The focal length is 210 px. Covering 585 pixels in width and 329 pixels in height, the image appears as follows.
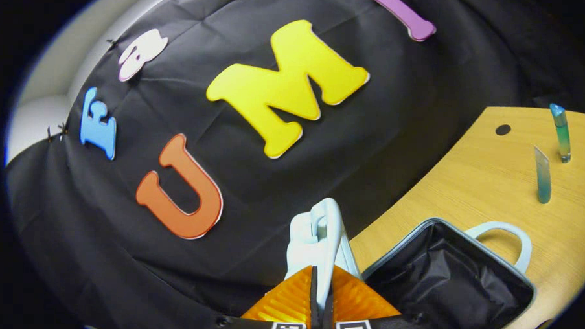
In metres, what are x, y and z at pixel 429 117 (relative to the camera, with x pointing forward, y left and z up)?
(0.458, -0.366, 0.155)

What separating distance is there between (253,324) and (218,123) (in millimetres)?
503

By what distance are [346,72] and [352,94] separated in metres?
0.067

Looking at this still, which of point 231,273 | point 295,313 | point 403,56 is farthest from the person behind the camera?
point 231,273

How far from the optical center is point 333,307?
0.246ft

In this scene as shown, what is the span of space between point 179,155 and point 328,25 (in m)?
0.562

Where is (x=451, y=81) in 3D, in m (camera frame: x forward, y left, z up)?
(0.427, -0.454, 0.295)

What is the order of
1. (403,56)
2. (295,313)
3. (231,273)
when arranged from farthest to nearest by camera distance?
1. (231,273)
2. (403,56)
3. (295,313)

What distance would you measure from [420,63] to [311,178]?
47.9 cm

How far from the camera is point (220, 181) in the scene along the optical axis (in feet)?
1.684

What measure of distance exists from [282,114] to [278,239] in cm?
37.3

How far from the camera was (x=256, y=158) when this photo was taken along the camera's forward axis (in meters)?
0.498

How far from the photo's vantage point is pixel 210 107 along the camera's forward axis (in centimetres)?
48.5

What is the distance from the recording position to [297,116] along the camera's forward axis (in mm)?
477

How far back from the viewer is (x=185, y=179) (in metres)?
0.519

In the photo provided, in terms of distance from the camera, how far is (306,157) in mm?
491

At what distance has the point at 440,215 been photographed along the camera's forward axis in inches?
14.90

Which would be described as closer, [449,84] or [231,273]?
[449,84]

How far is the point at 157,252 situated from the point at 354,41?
0.958 metres

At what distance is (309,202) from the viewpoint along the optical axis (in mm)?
511

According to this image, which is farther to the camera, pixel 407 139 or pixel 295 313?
pixel 407 139

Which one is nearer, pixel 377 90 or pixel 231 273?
pixel 377 90

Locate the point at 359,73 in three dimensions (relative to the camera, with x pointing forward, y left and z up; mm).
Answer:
(444, -156, 260)
